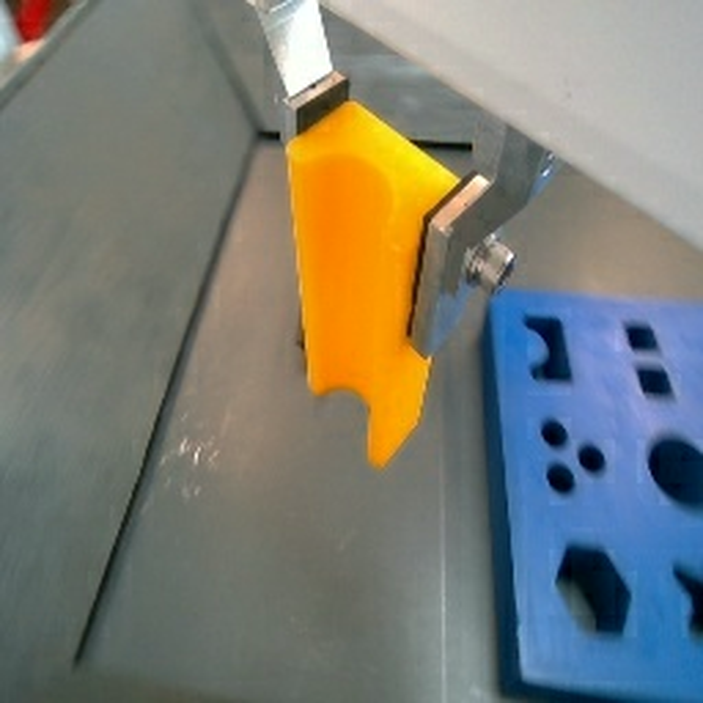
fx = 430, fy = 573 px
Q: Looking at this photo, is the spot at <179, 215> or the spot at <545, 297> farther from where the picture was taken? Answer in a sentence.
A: From the camera's viewpoint, the farther of the spot at <179, 215> and the spot at <545, 297> is the spot at <179, 215>.
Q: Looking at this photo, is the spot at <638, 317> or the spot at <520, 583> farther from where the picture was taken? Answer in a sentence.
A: From the camera's viewpoint, the farther of the spot at <638, 317> and the spot at <520, 583> is the spot at <638, 317>.
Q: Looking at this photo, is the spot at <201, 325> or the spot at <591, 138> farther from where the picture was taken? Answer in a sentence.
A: From the camera's viewpoint, the farther of the spot at <201, 325> and the spot at <591, 138> is the spot at <201, 325>.
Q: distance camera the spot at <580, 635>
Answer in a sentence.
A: Looking through the camera, the spot at <580, 635> is about 9.7 inches away.
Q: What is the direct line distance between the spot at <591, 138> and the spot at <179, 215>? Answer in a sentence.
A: A string stretched from the spot at <591, 138> to the spot at <179, 215> would measure 18.0 inches.
